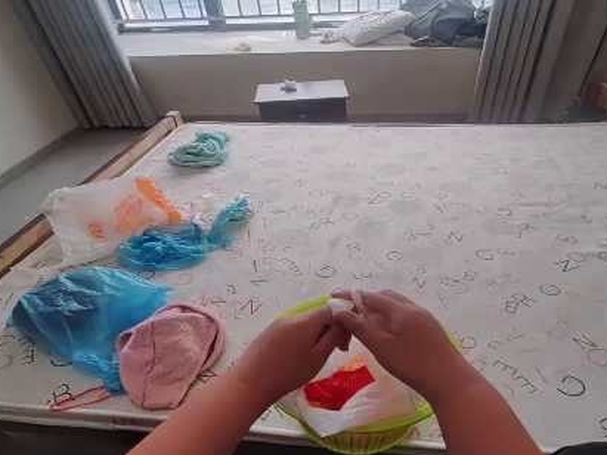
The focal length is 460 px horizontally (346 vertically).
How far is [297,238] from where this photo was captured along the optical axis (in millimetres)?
1140

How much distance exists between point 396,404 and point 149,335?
49.4 centimetres

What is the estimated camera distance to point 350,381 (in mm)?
579

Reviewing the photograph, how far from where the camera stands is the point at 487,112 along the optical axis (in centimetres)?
245.7

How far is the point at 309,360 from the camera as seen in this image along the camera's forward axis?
1.352 ft

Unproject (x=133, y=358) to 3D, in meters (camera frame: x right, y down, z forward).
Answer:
(-0.292, 0.301, 0.789)

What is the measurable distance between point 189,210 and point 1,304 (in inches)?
19.92

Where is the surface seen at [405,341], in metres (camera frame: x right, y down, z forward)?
(0.087, 0.130, 0.380)

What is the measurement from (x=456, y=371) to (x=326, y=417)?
0.479 feet

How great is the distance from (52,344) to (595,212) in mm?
1318

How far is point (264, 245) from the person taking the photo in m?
1.13

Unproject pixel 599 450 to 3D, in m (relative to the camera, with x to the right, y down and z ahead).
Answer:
(0.329, 0.328, 0.470)

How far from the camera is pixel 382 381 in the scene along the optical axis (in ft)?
1.55

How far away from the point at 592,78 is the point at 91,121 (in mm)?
2793

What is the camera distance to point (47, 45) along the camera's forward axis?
8.151 ft

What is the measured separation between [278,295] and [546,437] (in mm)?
562

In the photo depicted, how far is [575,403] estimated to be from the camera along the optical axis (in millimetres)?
677

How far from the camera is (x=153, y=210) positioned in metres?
1.19
